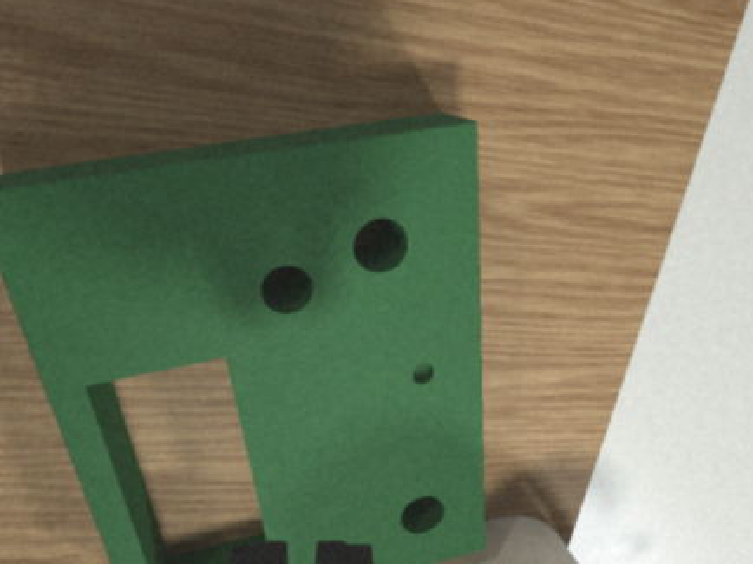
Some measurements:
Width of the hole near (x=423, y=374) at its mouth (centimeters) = 0.8
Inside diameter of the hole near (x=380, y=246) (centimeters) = 1.8
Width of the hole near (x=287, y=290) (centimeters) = 1.7
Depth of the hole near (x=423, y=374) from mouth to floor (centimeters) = 0.4
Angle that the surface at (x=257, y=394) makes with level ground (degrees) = 0
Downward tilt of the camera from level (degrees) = 65
